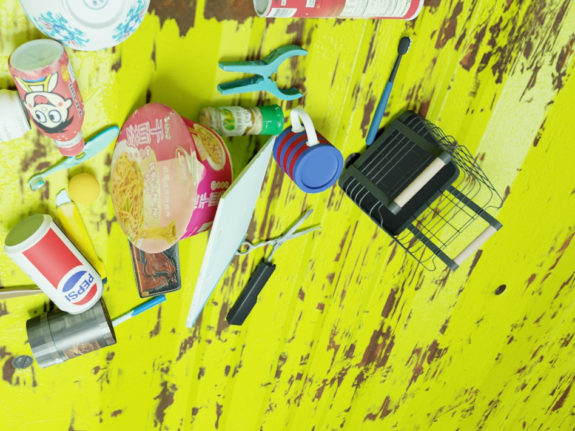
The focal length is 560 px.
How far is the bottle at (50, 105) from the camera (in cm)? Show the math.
Opposite edges: (30, 40), (73, 156)
Real span ≈ 13.9 cm
Span in pixels = sqrt((73 - 30)^2 + (156 - 40)^2) = 124 px
Distance from the camera = focal length * real span / span in pixels = 560 * 13.9 / 124 = 62.8 cm
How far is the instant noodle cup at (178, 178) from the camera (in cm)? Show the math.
Opposite edges: (157, 103), (157, 253)
Real span ≈ 18.5 cm
Span in pixels = 253 - 103 = 150 px
Distance from the camera = focal length * real span / span in pixels = 560 * 18.5 / 150 = 69.1 cm
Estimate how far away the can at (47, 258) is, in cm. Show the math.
Opposite edges: (18, 223), (90, 308)
Real span ≈ 14.6 cm
Span in pixels = sqrt((90 - 18)^2 + (308 - 223)^2) = 111 px
Distance from the camera = focal length * real span / span in pixels = 560 * 14.6 / 111 = 73.7 cm
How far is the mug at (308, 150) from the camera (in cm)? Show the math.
Opposite edges: (283, 130), (332, 186)
Real span ≈ 10.4 cm
Span in pixels = sqrt((332 - 283)^2 + (186 - 130)^2) = 74 px
Distance from the camera = focal length * real span / span in pixels = 560 * 10.4 / 74 = 78.7 cm
